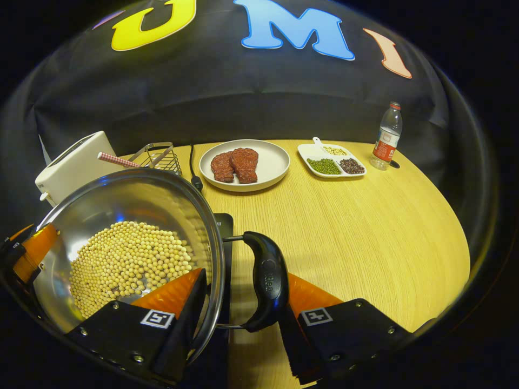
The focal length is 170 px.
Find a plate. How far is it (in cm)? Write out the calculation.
Position in the image: (274, 160)
Edges: (199, 165), (289, 165)
Apparent span = 289 - 199 = 90 px
Physical span: about 20.0 cm
Distance = focal length * physical span / apparent span = 170 * 20.0 / 90 = 37.8 cm
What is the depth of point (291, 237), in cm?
25.2
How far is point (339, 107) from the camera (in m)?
0.380
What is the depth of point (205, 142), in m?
0.501
